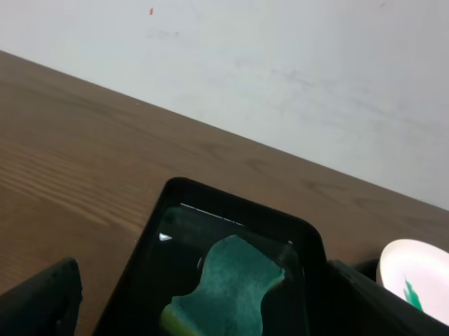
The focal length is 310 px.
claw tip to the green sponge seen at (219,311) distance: 165 millimetres
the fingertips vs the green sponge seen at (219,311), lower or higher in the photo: higher
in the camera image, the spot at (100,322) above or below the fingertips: below
